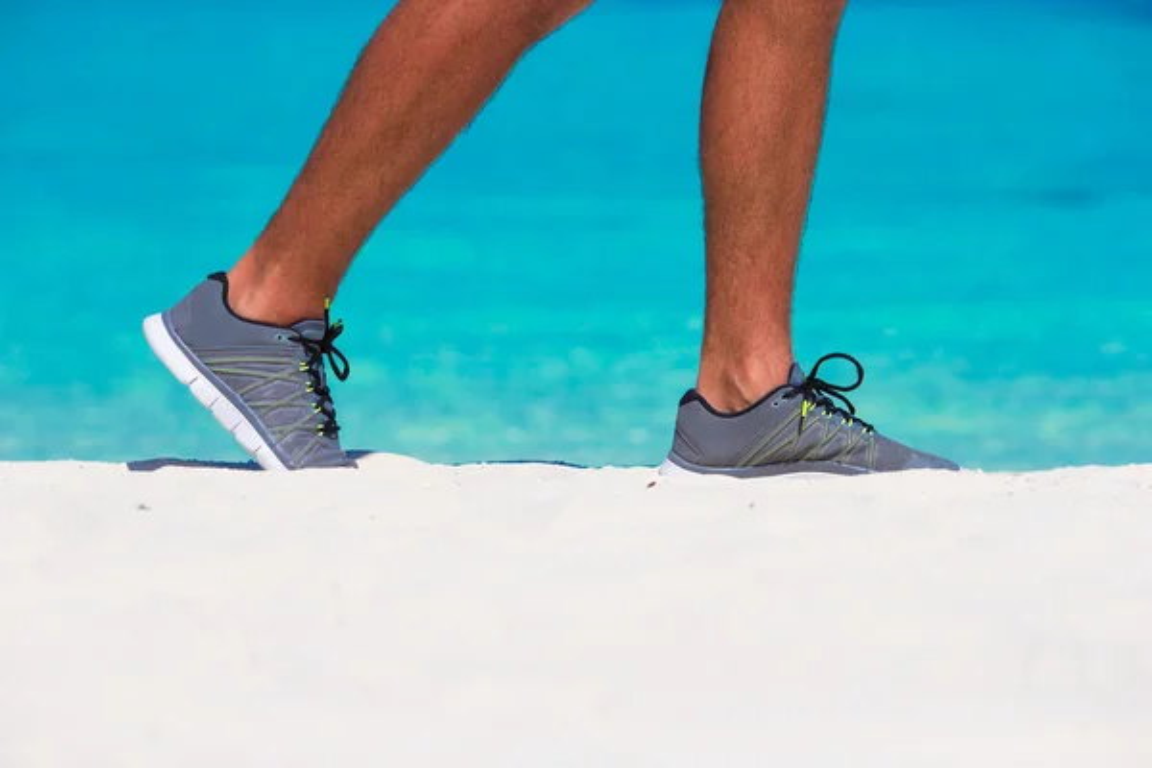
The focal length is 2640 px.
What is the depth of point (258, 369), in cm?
256.8
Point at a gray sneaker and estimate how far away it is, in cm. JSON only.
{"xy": [788, 434], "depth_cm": 257.3}
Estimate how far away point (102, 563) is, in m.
2.057
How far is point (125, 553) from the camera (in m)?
2.083
